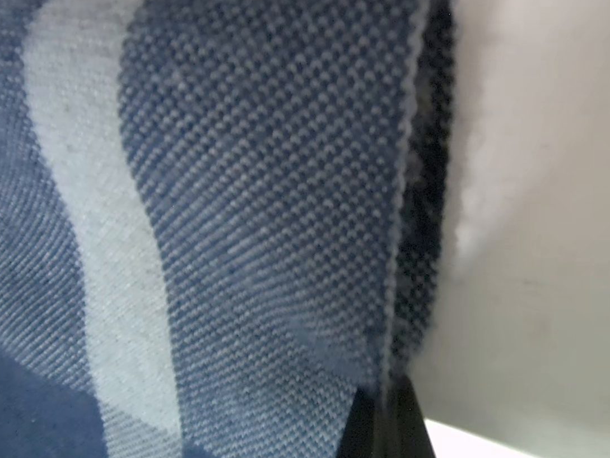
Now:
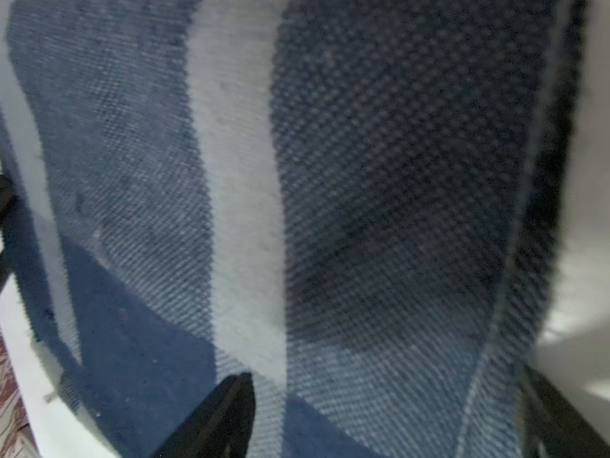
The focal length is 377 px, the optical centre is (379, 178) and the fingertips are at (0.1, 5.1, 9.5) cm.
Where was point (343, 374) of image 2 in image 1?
[243, 413]
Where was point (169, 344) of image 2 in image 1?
[46, 400]
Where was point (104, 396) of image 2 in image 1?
out of view
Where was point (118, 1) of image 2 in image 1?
out of view
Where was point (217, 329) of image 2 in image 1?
[97, 381]
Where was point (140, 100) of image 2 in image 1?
out of view
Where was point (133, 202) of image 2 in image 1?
out of view
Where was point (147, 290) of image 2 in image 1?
[12, 342]
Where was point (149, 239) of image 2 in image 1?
[11, 283]
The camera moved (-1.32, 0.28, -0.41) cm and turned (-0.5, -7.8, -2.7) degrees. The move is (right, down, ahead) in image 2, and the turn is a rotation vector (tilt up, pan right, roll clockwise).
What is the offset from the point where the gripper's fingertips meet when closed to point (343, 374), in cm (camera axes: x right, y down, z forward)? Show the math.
Same point in image 1: (243, 413)
Lens distortion: small
With the camera's turn undone = (243, 413) rotated by (0.5, 7.8, 2.7) degrees = (289, 394)
Disparity in x = 289 - 343 = -54 px
Pixels from centre = 289 - 379 = -90 px
Depth = (focal length × move right - pixels from centre × move ahead) / disparity = (377 × (-1.32) - (-90) × (-0.41)) / (-54) = (-497.64 - 36.9) / (-54) = -534.54 / (-54) = 9.9 cm
Right of the camera ≈ -1.0 cm
Down from the camera ≈ 4.8 cm
Offset = (right, down, depth) - fingertips = (-1.0, 4.8, 9.9) - (0.1, 5.1, 9.5) = (-1.1, -0.3, 0.4) cm
Between the fingers? yes
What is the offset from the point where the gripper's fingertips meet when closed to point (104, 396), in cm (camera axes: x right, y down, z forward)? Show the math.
Same point in image 1: out of view, so can't triangulate
Depth by eye ≈ 18.9 cm
Right of the camera ≈ -13.9 cm
Down from the camera ≈ 10.2 cm
Offset = (right, down, depth) - fingertips = (-13.9, 10.2, 18.9) - (0.1, 5.1, 9.5) = (-14.0, 5.1, 9.4) cm
Between the fingers? no
